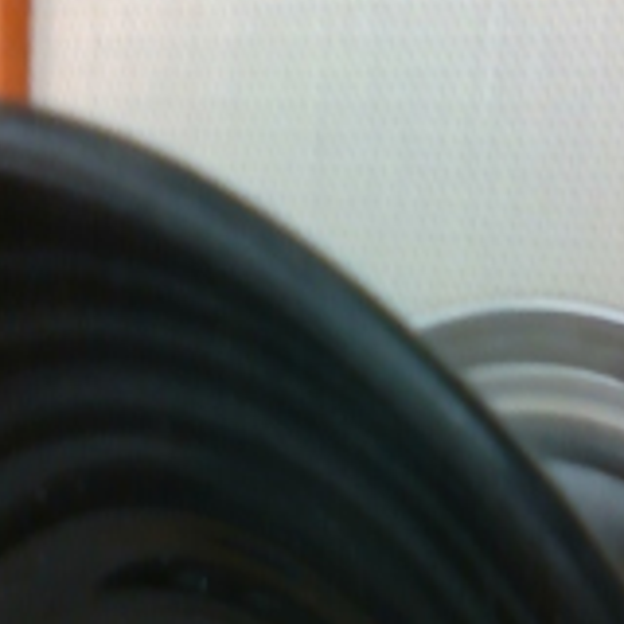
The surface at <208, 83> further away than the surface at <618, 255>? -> Yes.
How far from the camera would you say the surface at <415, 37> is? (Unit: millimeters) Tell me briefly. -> Estimated at 192 mm.
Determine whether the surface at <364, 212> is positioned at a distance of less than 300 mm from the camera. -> Yes.
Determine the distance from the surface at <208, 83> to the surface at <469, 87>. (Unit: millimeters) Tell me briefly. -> Roughly 57 mm in a straight line.
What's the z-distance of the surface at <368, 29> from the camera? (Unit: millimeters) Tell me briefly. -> About 195 mm.
